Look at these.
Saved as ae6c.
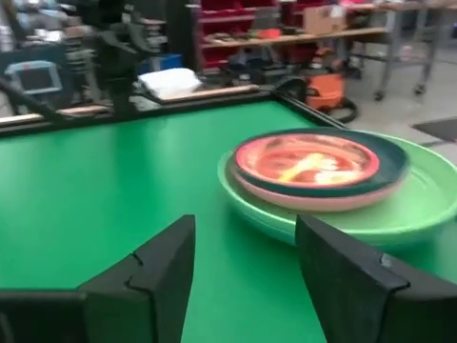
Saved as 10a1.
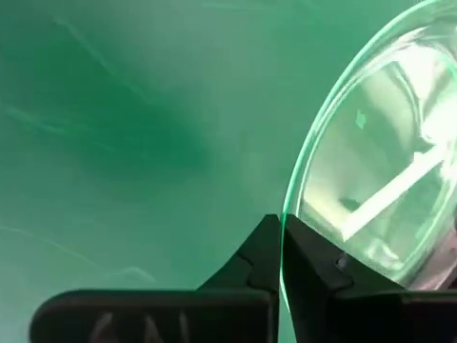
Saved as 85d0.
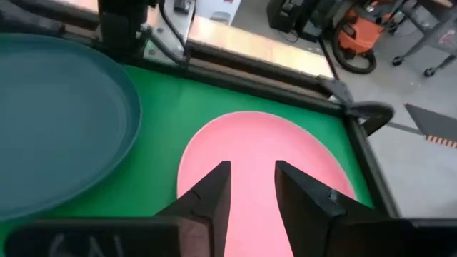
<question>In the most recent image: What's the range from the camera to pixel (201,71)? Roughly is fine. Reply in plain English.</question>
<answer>The picture puts pixel (201,71) at a depth of 0.3m.</answer>
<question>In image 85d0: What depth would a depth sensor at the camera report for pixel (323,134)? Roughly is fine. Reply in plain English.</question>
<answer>Measured from the camera, pixel (323,134) is 0.4m away.</answer>
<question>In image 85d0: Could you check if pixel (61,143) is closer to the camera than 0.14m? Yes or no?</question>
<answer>No</answer>
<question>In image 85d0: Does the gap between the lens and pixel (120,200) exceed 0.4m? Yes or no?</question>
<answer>No</answer>
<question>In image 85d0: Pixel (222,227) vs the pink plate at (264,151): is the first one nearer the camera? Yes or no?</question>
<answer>Yes</answer>
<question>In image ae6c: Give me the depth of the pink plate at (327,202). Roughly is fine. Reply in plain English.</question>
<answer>The pink plate at (327,202) lies at roughly 0.3m from the camera.</answer>
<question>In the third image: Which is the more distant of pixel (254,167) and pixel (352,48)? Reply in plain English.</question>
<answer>Of pixel (254,167) and pixel (352,48), the more distant from the viewpoint is pixel (352,48).</answer>
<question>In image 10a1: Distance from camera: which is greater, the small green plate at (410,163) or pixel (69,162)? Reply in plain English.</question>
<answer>Of the small green plate at (410,163) and pixel (69,162), the one sitting further away is the small green plate at (410,163).</answer>
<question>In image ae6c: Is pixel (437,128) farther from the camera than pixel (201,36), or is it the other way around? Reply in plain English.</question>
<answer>When pixel (437,128) and pixel (201,36) are compared by camera distance, the farther is pixel (201,36).</answer>
